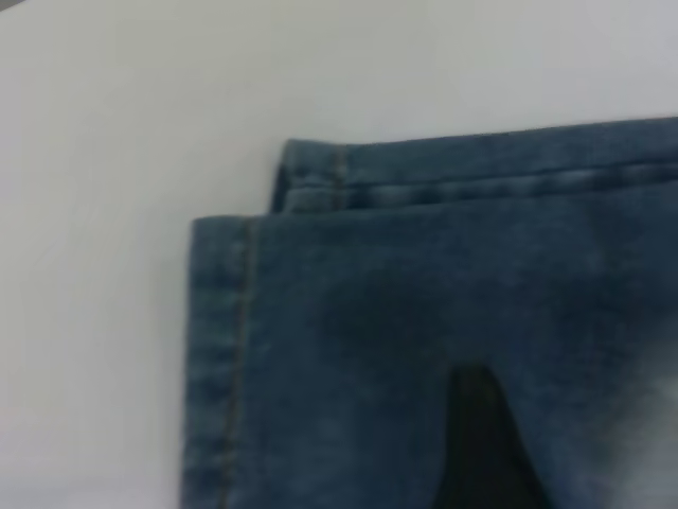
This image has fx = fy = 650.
Does the camera see the surface at (x=486, y=388) at a greater distance than the surface at (x=649, y=360)? (Y/N) N
depth from camera for the surface at (x=498, y=444) 96 mm
I want to know how far the surface at (x=467, y=466) is from the camera. 90 mm
Distance of the surface at (x=469, y=441) from the lens? 96 mm
